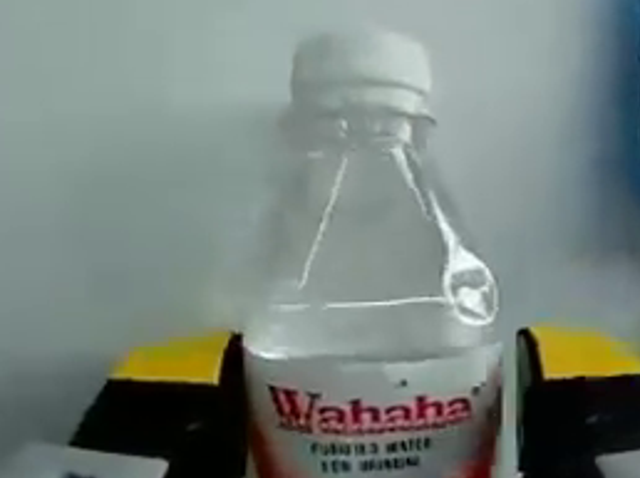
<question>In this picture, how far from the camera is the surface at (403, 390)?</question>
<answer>Along the camera's viewing axis, the surface at (403, 390) is 9.2 cm out.</answer>
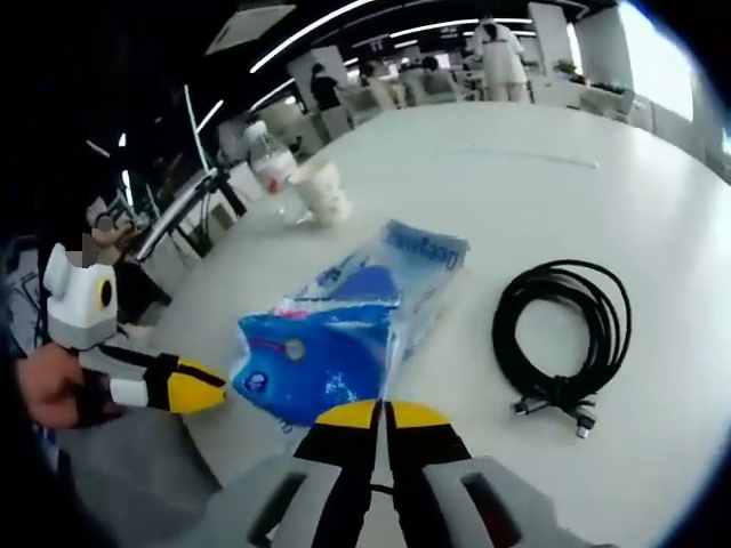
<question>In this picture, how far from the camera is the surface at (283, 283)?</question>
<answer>Along the camera's viewing axis, the surface at (283, 283) is 27.4 cm out.</answer>
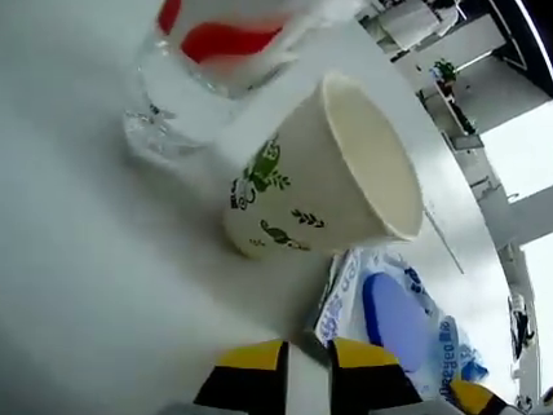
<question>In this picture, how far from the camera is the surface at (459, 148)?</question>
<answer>Along the camera's viewing axis, the surface at (459, 148) is 238.2 cm out.</answer>
